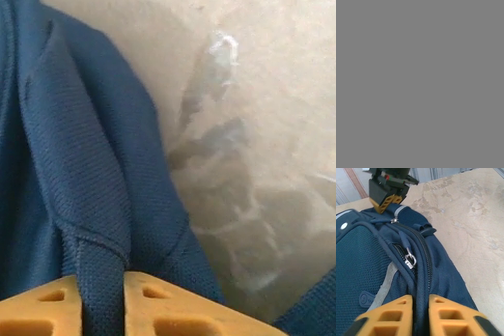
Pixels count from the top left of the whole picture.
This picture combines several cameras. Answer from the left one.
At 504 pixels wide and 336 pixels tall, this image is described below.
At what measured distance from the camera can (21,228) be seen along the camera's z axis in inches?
4.22

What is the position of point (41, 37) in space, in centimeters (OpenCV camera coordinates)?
(-3.2, -3.3, 10.0)

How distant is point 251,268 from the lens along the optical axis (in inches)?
5.32

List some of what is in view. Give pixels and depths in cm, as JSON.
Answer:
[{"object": "strap", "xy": [86, 182], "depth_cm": 9.0}]

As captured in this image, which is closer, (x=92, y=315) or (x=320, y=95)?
(x=92, y=315)

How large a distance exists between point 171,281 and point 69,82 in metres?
0.058

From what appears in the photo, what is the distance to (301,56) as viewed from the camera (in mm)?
121

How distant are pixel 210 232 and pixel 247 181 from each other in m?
0.022

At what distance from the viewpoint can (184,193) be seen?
144mm

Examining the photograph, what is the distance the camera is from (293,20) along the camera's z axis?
12.0 centimetres

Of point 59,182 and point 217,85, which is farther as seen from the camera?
point 217,85

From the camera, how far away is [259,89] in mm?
127

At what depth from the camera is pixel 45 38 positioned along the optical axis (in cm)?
10.0

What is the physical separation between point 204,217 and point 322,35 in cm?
6.5

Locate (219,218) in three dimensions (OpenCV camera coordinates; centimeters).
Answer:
(1.6, 1.6, 13.9)

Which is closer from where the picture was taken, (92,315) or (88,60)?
(92,315)

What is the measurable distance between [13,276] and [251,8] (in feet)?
0.340

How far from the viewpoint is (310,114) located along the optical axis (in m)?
0.121
